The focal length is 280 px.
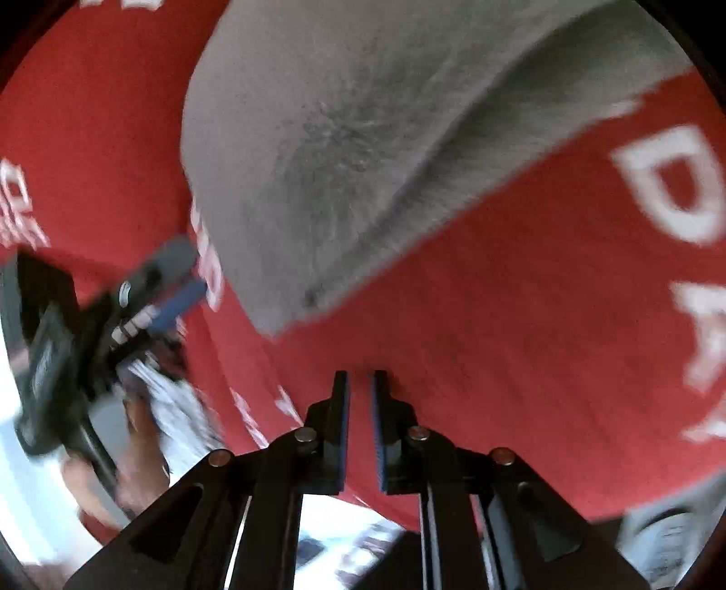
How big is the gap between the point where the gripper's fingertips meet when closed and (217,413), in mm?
675

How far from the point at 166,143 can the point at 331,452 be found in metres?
0.39

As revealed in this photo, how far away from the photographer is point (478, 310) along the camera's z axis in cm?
7.7

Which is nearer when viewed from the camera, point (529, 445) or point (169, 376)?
point (529, 445)

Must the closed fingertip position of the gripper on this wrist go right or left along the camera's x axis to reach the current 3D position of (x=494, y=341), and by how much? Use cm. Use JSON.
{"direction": "right", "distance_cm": 4.0}

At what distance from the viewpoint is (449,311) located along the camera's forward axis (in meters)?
0.08

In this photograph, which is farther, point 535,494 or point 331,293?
point 331,293

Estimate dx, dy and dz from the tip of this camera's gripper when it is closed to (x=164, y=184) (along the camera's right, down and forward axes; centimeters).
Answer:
(-28.0, -21.5, 17.6)

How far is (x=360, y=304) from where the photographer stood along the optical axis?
0.364ft

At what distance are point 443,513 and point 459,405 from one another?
50 millimetres

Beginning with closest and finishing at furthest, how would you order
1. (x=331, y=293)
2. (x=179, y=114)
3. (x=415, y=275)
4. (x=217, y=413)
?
(x=415, y=275) → (x=331, y=293) → (x=179, y=114) → (x=217, y=413)

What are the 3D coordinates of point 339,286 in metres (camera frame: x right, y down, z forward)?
(-0.007, -0.009, 0.115)

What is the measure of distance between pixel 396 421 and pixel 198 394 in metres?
0.86

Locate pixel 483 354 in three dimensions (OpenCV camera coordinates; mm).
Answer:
(39, 14, 79)

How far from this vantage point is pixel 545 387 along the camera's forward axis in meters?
0.07

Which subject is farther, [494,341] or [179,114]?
[179,114]

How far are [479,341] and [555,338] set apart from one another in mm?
24

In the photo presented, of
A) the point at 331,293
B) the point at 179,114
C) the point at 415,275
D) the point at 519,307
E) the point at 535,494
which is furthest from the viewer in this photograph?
the point at 179,114

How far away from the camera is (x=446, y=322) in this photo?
0.09m

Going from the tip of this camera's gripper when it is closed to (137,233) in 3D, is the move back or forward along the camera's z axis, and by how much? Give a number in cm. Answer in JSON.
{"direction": "forward", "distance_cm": 21.8}

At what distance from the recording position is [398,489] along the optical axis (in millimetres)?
63

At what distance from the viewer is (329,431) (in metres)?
0.08

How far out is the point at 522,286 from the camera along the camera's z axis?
66 mm

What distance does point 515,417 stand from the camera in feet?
0.25

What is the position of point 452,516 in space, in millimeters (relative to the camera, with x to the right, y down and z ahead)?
(20, 44, 44)

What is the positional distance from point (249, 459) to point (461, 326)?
76 millimetres

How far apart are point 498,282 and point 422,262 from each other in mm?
25
